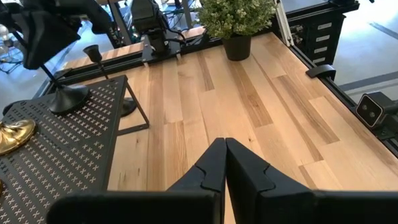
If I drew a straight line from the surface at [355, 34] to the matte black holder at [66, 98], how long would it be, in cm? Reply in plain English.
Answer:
Straight-line distance, the surface at [355, 34] to the matte black holder at [66, 98]: 289.9 centimetres.
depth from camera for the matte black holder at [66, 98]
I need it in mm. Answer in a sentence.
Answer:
From the lens, the matte black holder at [66, 98] is about 369 millimetres away.
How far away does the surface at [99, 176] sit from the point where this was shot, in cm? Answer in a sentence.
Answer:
From the viewpoint of this photo, the surface at [99, 176] is 25.3 centimetres away.
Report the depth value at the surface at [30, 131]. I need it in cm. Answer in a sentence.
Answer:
The distance from the camera to the surface at [30, 131] is 34.4 centimetres.
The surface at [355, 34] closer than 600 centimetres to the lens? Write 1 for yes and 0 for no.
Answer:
1
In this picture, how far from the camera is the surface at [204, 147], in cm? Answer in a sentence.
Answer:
The surface at [204, 147] sits 42.9 centimetres from the camera.
